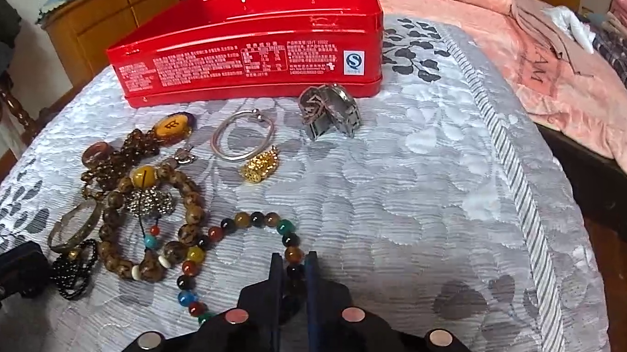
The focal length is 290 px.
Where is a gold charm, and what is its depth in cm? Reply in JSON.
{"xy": [260, 166], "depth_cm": 16.9}
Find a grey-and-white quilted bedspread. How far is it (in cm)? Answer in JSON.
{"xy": [446, 216], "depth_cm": 13.5}
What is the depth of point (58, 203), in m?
0.18
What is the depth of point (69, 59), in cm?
119.4
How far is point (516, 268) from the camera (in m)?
0.11
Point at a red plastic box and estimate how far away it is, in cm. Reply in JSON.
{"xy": [283, 36], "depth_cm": 18.2}
